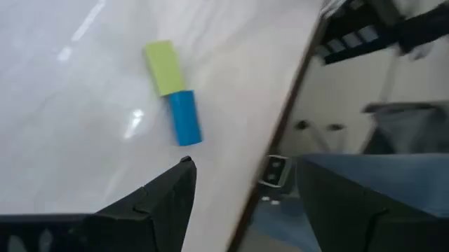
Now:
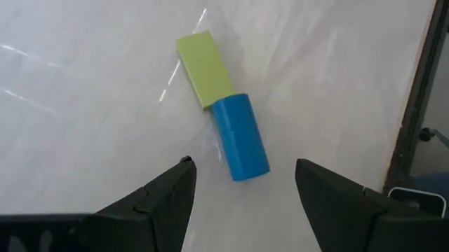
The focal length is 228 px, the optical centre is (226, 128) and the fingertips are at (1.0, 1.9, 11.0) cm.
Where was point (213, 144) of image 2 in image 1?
[166, 120]
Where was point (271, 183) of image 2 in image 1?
[201, 149]
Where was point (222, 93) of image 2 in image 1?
[175, 88]
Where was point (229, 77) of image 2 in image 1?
[181, 77]
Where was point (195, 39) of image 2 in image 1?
[160, 46]
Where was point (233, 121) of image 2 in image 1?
[182, 108]
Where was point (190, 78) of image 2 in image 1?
[154, 74]
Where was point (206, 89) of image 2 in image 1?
[164, 84]
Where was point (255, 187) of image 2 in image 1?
[191, 151]
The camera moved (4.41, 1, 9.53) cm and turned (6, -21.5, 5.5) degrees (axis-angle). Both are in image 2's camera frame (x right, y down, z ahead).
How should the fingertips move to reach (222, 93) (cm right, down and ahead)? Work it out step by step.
In image 1: (175, 88)
Lens distortion: small
Corrected for the turn = (175, 88) rotated by (-6, 21.5, -5.5) degrees = (259, 114)
Parallax in x = 259 - 222 = 37 px
Pixels from centre = 259 - 226 = 33 px
Depth = (focal length * move right - pixels from centre * move ahead) / parallax = (228 * 4.41 - 33 * 9.53) / 37 = (1005.48 - 314.49) / 37 = 690.99 / 37 = 18.7 cm
Right of the camera = (x - centre x) * depth / focal length = (222 - 226) * 18.7 / 228 = -0.3 cm
Down from the camera = (y - centre y) * depth / focal length = (93 - 128) * 18.7 / 228 = -2.9 cm
From the fingertips = (right, down, depth) - fingertips = (-0.3, -2.9, 18.7) - (1.0, 1.9, 11.0) = (-1.3, -4.8, 7.7) cm
Is that point where the fingertips would close? no
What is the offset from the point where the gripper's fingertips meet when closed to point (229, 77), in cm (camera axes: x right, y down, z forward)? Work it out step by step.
In image 1: (181, 77)
Lens distortion: small
Corrected for the turn = (181, 77) rotated by (-6, 21.5, -5.5) degrees = (264, 102)
Parallax in x = 264 - 229 = 35 px
Pixels from centre = 264 - 226 = 38 px
Depth = (focal length * move right - pixels from centre * move ahead) / parallax = (228 * 4.41 - 38 * 9.53) / 35 = (1005.48 - 362.14) / 35 = 643.34 / 35 = 18.4 cm
Right of the camera = (x - centre x) * depth / focal length = (229 - 226) * 18.4 / 228 = 0.2 cm
Down from the camera = (y - centre y) * depth / focal length = (77 - 128) * 18.4 / 228 = -4.1 cm
From the fingertips = (right, down, depth) - fingertips = (0.2, -4.1, 18.4) - (1.0, 1.9, 11.0) = (-0.8, -6.0, 7.4) cm
Is that point where the fingertips would close? no
